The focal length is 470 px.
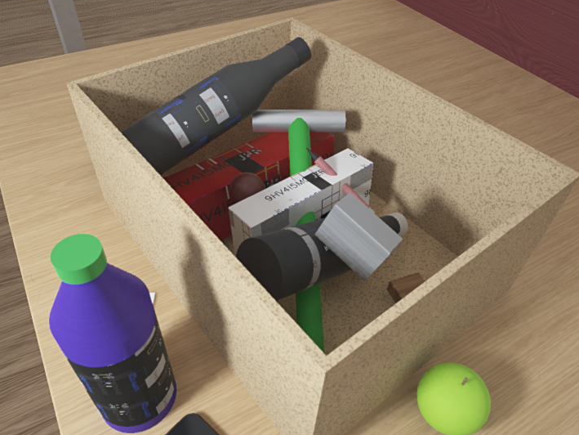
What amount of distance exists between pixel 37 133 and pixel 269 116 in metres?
0.388

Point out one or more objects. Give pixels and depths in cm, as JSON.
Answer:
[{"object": "box", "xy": [358, 235], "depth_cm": 39.6}, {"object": "bottle", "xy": [111, 336], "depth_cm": 30.4}, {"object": "ball", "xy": [245, 186], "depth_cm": 48.9}]

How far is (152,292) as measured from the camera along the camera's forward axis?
0.506 m

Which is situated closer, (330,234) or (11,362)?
(330,234)

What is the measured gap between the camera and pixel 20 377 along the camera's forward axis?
1228 mm

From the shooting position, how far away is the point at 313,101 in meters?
0.650

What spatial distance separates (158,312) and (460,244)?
1.142 ft

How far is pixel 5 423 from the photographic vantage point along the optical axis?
1.144 metres

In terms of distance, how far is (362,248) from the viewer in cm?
40.0

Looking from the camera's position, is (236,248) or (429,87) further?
(429,87)

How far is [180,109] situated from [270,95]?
21.2 cm

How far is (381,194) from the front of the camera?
24.35 inches

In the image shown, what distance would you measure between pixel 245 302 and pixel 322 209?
0.204m

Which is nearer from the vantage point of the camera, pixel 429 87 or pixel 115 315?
pixel 115 315

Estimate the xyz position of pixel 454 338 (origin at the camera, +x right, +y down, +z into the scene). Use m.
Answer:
(0.170, 0.124, 0.481)

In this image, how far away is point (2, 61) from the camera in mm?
2410

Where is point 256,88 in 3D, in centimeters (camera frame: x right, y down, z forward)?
(-3.6, -14.1, 51.3)

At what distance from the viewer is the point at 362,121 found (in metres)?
0.587
